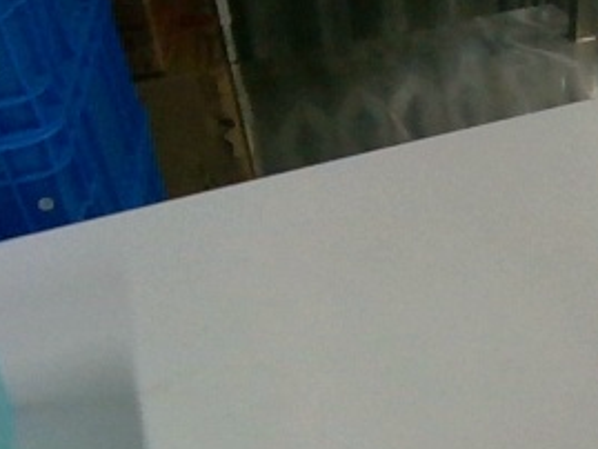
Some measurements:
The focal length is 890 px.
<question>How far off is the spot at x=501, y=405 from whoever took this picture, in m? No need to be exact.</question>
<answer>0.44 meters.</answer>
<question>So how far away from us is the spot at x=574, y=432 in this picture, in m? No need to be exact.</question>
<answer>It's about 0.41 meters away.</answer>
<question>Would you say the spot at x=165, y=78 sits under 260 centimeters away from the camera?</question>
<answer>yes</answer>
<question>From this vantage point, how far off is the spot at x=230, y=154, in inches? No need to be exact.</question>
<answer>46 inches, roughly.</answer>
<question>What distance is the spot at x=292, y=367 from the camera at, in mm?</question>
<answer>Close to 485 millimeters.</answer>
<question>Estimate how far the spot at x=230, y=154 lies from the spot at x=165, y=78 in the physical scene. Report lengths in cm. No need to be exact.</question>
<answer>Around 12 centimeters.</answer>
